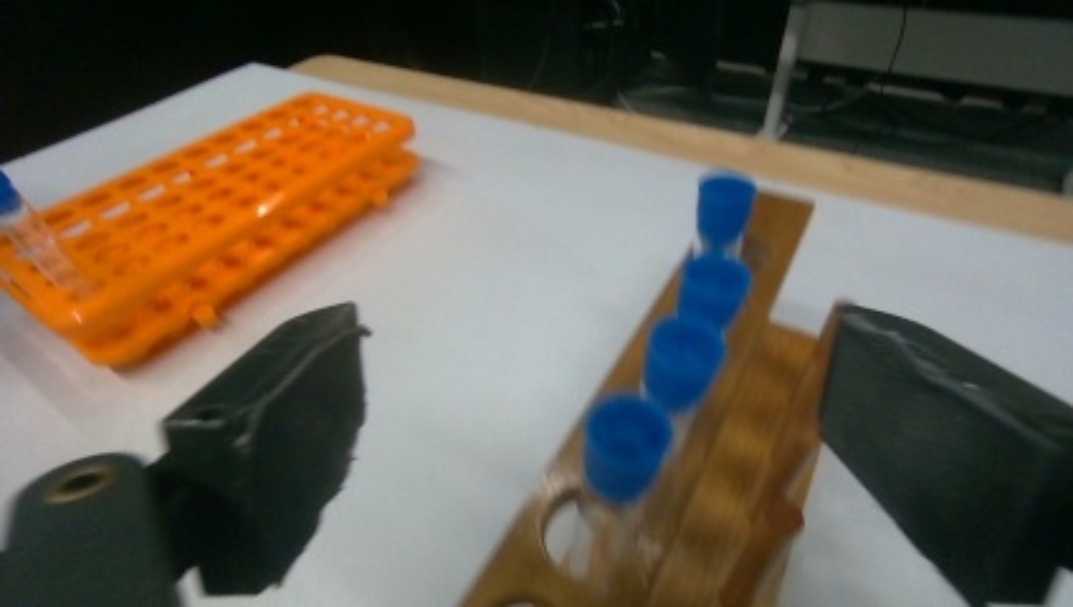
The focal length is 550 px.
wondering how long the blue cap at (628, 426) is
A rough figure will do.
Looks like 21 millimetres.

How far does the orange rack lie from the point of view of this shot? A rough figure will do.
The orange rack sits about 303 millimetres away.

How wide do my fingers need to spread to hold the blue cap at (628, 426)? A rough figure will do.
14 millimetres, roughly.

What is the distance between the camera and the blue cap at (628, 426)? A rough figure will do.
About 105 millimetres from the camera.

